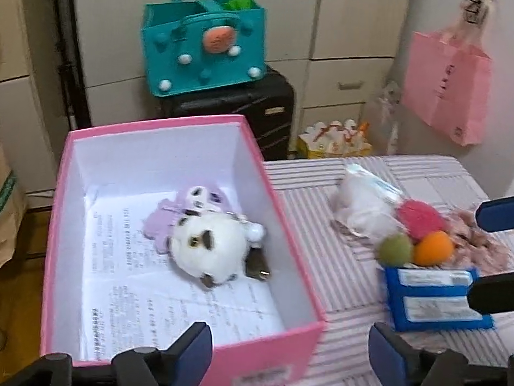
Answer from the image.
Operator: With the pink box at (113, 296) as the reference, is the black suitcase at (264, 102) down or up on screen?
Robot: Up
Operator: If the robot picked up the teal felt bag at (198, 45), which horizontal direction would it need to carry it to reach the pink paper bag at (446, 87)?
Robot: Right
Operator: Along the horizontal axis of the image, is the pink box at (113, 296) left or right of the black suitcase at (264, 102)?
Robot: Left
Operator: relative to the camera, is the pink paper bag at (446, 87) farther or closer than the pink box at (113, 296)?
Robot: Farther
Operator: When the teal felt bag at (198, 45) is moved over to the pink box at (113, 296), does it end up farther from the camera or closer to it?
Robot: Closer
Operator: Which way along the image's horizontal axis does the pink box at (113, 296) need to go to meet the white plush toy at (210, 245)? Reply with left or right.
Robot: Right
